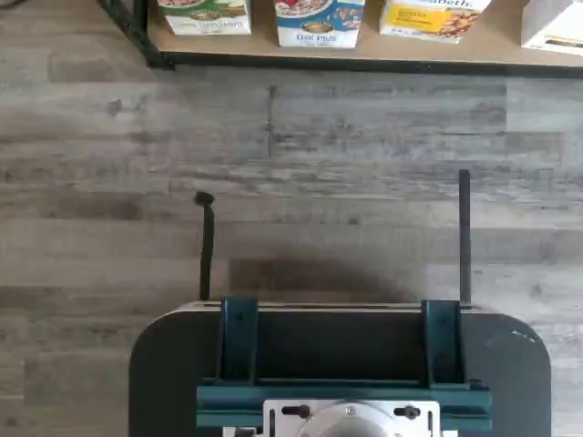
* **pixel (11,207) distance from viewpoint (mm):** 1003
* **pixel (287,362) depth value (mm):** 663
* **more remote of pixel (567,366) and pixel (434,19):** pixel (567,366)
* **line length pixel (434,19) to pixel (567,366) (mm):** 637
